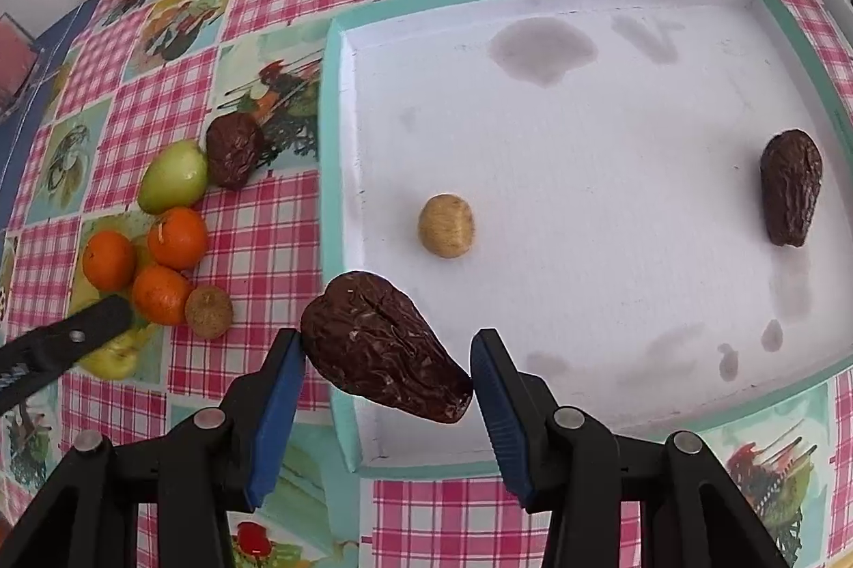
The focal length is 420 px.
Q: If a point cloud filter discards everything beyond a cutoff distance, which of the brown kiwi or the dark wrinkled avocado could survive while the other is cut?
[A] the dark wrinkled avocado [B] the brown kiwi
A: [A]
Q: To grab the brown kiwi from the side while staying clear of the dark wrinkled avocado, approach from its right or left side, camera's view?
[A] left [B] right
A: [A]
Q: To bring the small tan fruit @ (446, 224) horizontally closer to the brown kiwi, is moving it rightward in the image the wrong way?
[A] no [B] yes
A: [B]
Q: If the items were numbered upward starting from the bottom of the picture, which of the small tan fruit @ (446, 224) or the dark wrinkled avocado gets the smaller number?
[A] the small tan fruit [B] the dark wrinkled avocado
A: [B]
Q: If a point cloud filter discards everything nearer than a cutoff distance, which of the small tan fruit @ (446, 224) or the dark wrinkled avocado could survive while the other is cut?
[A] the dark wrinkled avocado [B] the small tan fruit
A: [B]
